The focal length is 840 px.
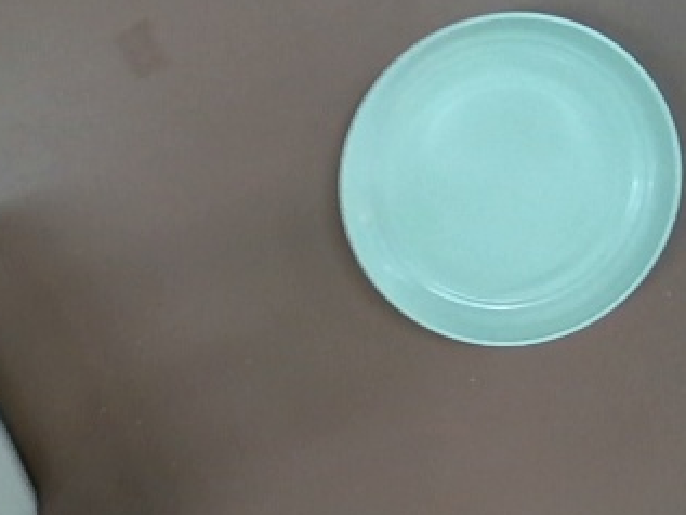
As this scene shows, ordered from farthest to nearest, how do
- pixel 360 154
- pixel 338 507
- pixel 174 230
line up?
1. pixel 338 507
2. pixel 174 230
3. pixel 360 154

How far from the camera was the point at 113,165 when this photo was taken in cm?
54.6

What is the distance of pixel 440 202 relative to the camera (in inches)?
20.72

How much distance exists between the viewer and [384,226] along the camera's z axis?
1.730ft

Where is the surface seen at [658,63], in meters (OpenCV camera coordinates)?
(0.186, -0.113, 0.502)

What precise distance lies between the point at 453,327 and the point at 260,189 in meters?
0.152

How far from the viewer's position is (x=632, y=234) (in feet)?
1.694

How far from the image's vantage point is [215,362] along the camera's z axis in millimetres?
575

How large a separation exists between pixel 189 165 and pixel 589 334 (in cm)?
28.1

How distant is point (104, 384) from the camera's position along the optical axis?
1.924 feet

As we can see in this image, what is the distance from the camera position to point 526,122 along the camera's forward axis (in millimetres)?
510

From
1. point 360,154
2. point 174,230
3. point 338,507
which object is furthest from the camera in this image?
point 338,507

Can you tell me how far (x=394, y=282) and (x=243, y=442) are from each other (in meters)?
0.165

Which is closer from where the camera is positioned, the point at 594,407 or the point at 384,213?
the point at 384,213

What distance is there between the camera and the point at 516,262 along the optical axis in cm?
53.1

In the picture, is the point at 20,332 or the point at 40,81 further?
the point at 20,332

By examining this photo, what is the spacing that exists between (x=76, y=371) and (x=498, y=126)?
13.09 inches

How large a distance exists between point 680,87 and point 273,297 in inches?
11.11

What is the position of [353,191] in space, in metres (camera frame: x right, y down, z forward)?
(0.006, -0.040, 0.520)

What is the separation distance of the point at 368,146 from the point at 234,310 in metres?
0.145

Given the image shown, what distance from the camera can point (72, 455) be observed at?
60.4 centimetres

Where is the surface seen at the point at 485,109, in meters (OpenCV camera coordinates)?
(0.085, -0.088, 0.510)

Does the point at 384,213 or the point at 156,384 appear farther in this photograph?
the point at 156,384
